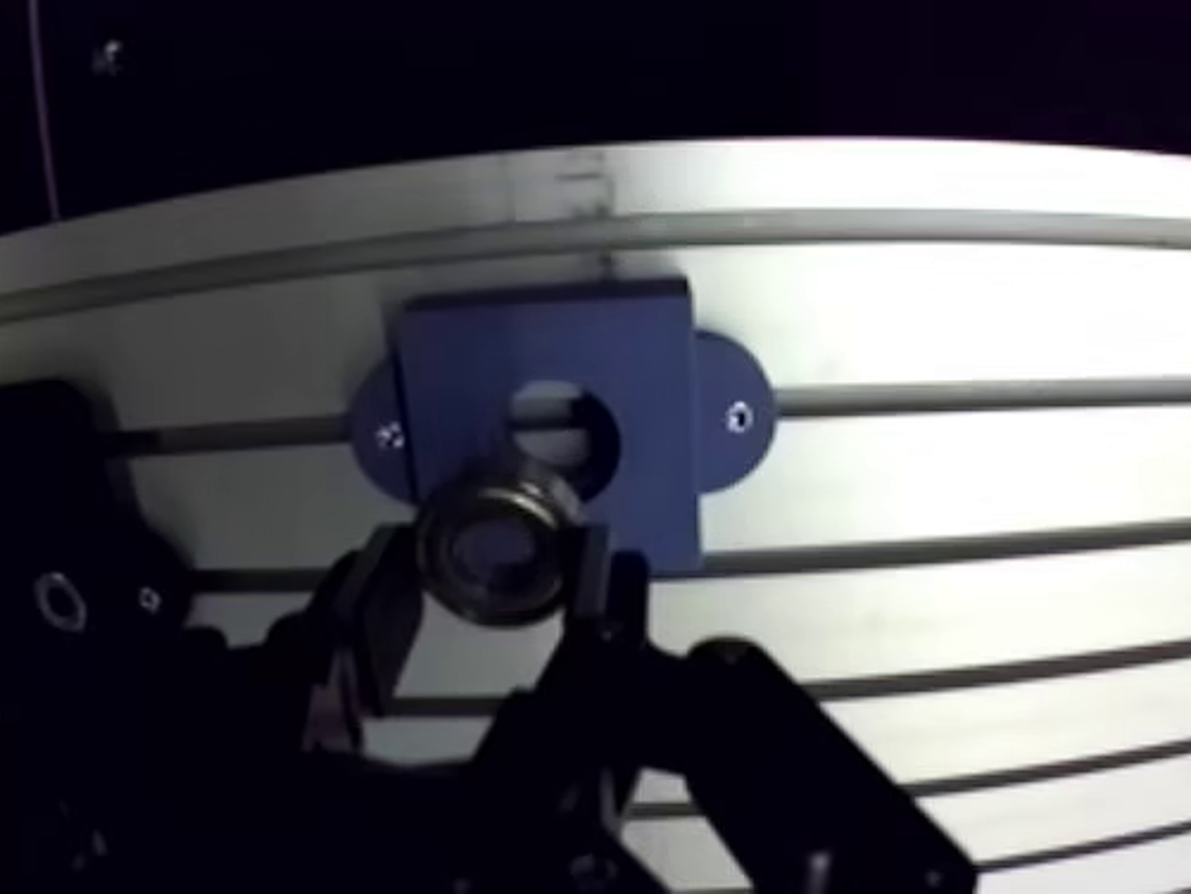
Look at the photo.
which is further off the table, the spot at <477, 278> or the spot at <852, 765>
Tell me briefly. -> It's the spot at <852, 765>.
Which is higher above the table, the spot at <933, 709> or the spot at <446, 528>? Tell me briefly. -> It's the spot at <446, 528>.
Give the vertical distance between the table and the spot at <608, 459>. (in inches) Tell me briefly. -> It's 0.9 inches up.
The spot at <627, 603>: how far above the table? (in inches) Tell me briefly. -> It's 4.2 inches up.
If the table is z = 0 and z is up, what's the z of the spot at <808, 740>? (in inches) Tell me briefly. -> Its height is 6.1 inches.
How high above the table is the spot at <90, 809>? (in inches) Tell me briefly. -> It's 6.8 inches up.
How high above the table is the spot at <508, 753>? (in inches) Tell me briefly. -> Its height is 6.5 inches.
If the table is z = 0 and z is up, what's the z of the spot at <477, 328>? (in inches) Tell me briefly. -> It's 1.0 inches up.
